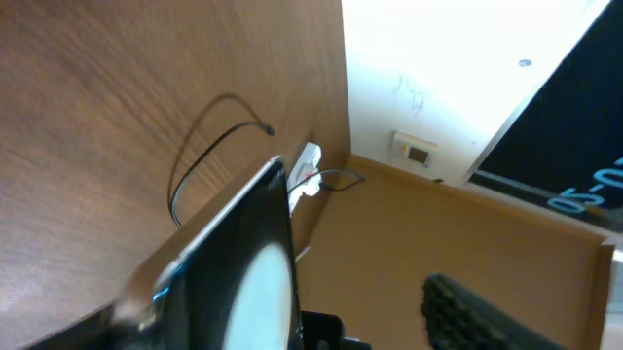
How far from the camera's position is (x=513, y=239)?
954mm

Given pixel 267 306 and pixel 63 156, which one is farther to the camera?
pixel 63 156

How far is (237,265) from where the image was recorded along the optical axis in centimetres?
9.1

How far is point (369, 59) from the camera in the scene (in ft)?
2.25

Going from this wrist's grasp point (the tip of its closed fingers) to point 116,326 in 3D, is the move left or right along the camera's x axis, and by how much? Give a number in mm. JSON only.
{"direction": "left", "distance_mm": 38}

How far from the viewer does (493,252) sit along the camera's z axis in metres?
0.94

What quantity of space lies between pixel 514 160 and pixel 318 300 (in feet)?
2.20

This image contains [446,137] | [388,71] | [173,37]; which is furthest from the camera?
[446,137]

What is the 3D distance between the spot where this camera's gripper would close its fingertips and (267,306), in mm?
24

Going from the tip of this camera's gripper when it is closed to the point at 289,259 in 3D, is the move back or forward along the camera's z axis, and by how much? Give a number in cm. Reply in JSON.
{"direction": "forward", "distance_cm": 3.0}

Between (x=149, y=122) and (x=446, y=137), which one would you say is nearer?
(x=149, y=122)

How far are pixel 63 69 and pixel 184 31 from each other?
0.368 feet

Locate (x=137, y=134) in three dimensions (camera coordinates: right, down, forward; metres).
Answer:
(-0.160, -0.038, 0.287)

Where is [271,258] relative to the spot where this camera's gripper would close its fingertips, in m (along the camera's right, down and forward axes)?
(-0.014, -0.005, 0.016)

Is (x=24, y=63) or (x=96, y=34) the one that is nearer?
(x=24, y=63)

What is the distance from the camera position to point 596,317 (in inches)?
32.99

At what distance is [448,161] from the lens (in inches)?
36.53

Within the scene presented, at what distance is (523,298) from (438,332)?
1.01 metres

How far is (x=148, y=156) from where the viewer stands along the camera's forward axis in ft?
1.01

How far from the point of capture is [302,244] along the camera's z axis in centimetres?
98.3

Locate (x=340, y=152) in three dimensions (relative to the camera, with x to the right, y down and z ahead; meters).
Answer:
(0.086, -0.073, 0.983)

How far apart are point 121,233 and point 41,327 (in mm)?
94

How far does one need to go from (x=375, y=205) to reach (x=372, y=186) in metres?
0.07

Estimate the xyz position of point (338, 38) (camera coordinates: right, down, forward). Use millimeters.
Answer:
(52, -275, 630)

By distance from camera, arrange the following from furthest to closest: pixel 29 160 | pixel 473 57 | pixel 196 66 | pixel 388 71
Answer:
1. pixel 388 71
2. pixel 473 57
3. pixel 196 66
4. pixel 29 160

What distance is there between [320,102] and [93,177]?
1.601 ft

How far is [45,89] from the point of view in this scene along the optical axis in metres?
0.21
